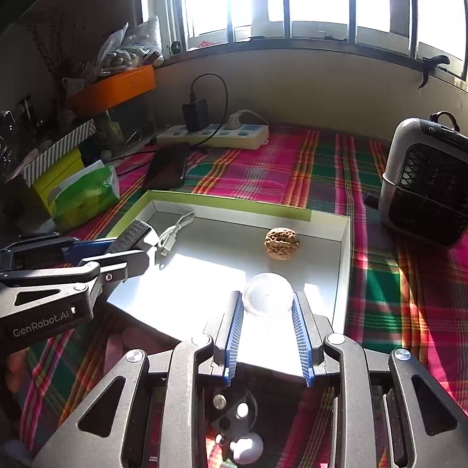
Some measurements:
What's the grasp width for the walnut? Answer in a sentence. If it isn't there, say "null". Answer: The real width of the walnut is roughly 3.2 centimetres.
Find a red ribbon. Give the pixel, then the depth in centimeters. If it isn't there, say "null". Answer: null
